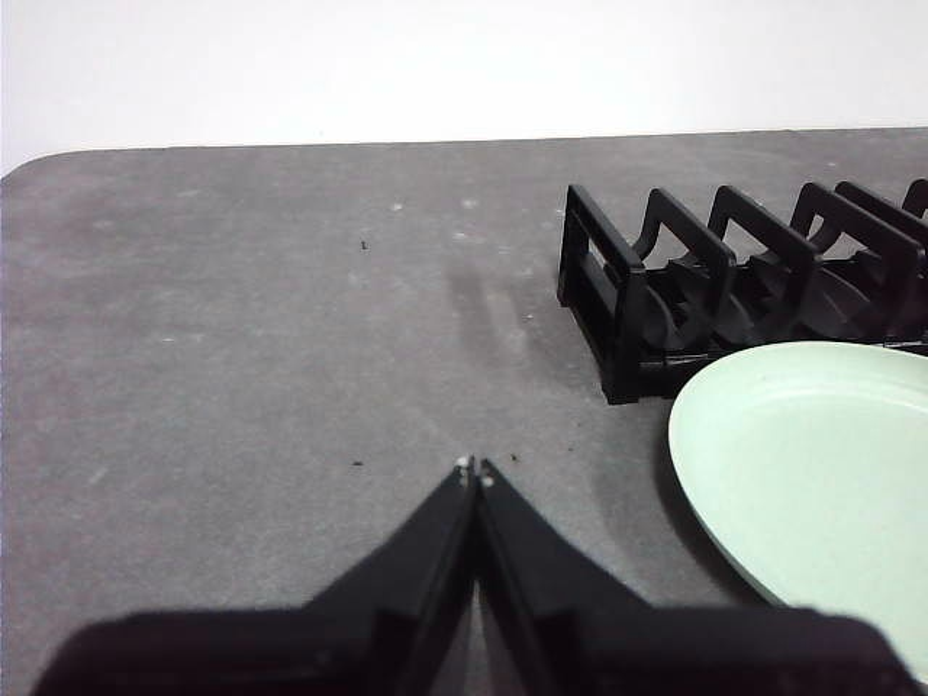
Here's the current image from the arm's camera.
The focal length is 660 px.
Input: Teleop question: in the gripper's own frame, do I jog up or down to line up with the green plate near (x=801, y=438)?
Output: In the gripper frame, the vertical direction toward the green plate near (x=801, y=438) is down.
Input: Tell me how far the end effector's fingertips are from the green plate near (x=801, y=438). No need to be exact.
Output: Straight-line range from the fingertips to the green plate: 10 inches.
